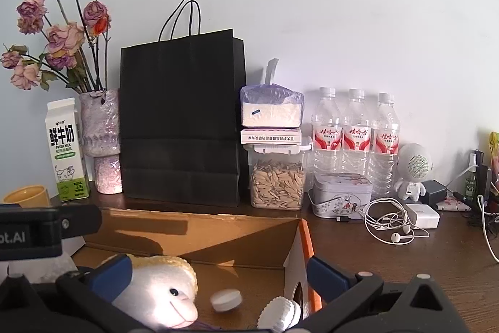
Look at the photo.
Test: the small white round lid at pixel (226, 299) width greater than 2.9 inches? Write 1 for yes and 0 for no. 0
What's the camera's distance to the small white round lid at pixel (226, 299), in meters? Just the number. 0.257
